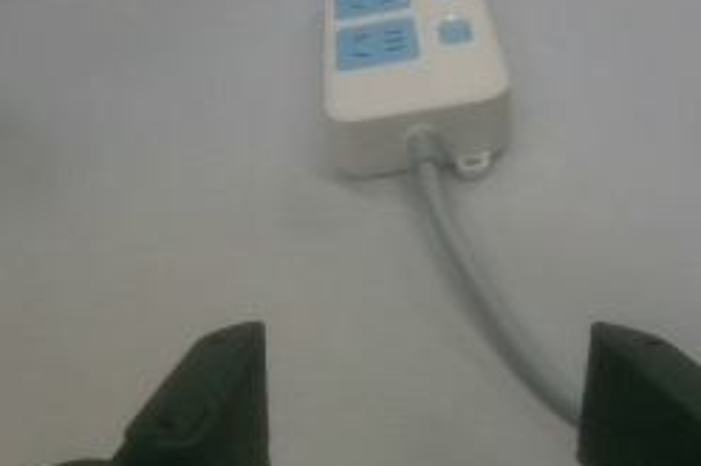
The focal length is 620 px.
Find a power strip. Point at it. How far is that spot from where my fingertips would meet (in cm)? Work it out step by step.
Where the fingertips would meet: pixel (420, 360), depth ≈ 11.2 cm
Power strip: pixel (416, 66), depth ≈ 24.3 cm
Ahead = object depth − fingertip depth = 24.3 − 11.2 = 13.1 cm
Right of the fingertips ≈ 0.9 cm
Down from the fingertips ≈ -10.9 cm
Total distance = √(ahead² + right² + down²) = √(13.1² + 0.9² + (-10.9)²) = 17.1 cm
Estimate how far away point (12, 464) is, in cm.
19.7
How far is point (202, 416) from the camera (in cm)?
7.3
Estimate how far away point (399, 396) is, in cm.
19.1
